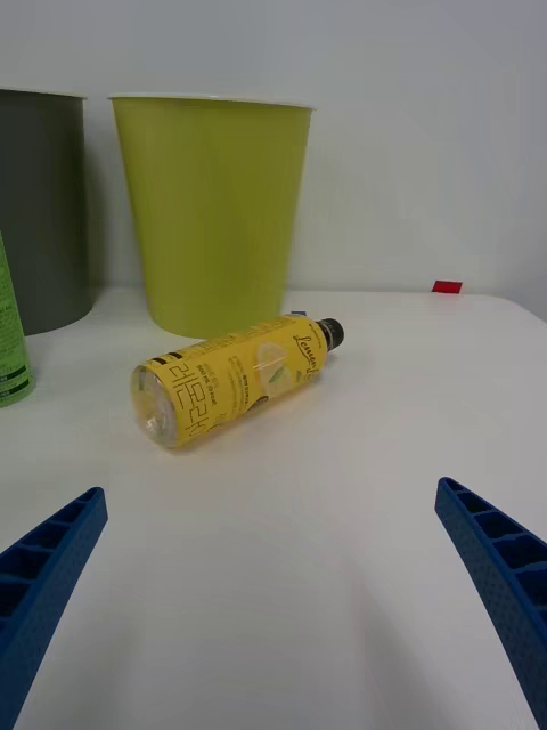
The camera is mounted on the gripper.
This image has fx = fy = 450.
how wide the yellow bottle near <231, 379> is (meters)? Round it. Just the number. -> 0.06
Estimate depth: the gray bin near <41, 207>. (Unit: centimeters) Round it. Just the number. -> 43
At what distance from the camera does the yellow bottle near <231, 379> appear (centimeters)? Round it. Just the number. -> 32
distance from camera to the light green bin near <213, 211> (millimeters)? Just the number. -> 414
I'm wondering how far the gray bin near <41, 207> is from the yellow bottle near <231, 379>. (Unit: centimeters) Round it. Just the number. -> 27
